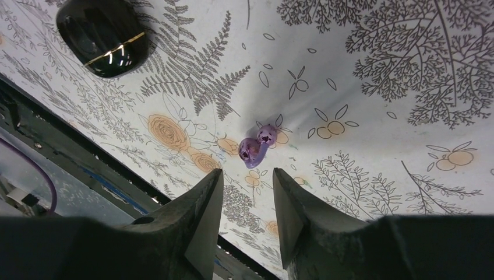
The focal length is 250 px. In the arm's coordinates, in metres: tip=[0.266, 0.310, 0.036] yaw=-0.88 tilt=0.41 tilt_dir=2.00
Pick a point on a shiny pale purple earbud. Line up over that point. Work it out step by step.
Shiny pale purple earbud: at (253, 147)
Spot straight below the gripper: (259, 153)
Offset right in the picture ≈ -0.005 m
Offset up in the picture ≈ 0.002 m
Picture right, in the arm's axes = (cos(yaw), sin(yaw)) = (cos(-0.88), sin(-0.88)) = (0.637, -0.771)
Picture up, in the arm's axes = (-sin(yaw), cos(yaw)) = (0.771, 0.637)
Move = offset right × picture right + offset up × picture up = -0.005 × (0.637, -0.771) + 0.002 × (0.771, 0.637) = (-0.002, 0.005) m
Target = tip + move = (0.266, 0.310) + (-0.002, 0.005) = (0.264, 0.315) m
Length of the move = √((-0.002)² + 0.005²) = 0.005 m
Already lined up (within 0.02 m)? 0.005 < 0.02, so yes
